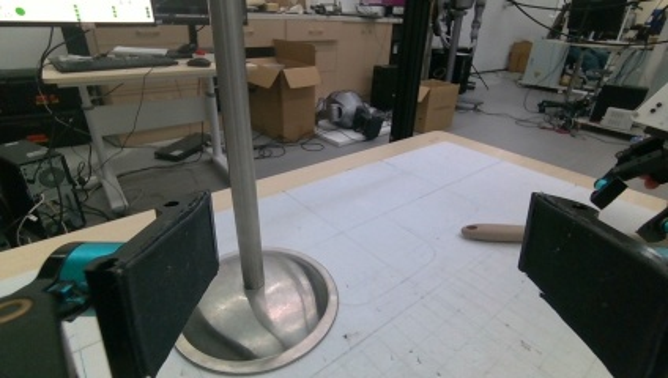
depth at the metal stand seen at 237,158 (cm): 24
depth of the spot at pixel 596,136 (cm): 308
distance from camera to the spot at pixel 358,35 (cm): 318
